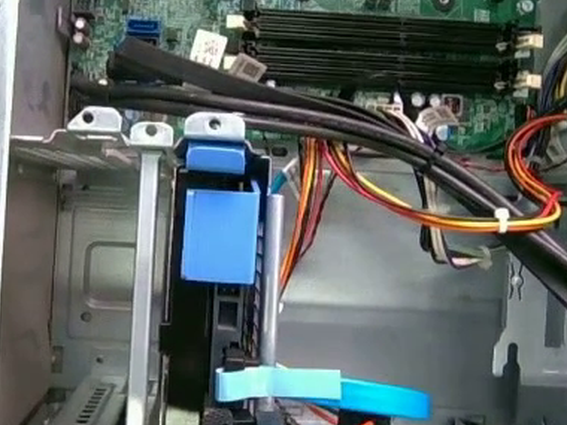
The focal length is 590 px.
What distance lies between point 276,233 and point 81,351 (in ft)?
0.585

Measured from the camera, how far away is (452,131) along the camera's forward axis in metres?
0.320

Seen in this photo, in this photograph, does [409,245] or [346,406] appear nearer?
[346,406]

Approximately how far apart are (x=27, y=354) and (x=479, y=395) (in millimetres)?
240

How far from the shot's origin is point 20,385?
0.793ft

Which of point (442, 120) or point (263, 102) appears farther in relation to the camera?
point (442, 120)

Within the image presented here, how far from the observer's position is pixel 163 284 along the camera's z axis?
6.89 inches

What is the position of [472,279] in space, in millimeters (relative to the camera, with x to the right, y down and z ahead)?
(103, 37, 341)

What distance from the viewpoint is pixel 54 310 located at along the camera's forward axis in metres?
0.305

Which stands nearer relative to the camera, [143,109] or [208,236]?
[208,236]

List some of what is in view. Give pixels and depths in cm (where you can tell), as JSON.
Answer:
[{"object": "disk", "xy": [221, 237], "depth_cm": 16.6}, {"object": "flat blue data cable", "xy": [327, 386]}]

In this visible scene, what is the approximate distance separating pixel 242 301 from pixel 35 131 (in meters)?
0.128

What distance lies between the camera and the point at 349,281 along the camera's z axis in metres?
0.331

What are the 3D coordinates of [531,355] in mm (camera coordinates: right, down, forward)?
(111, 65, 283)

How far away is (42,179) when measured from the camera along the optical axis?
0.893 feet

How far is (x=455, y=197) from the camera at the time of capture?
10.08 inches

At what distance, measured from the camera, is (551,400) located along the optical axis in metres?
0.303

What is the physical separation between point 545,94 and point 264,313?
216mm
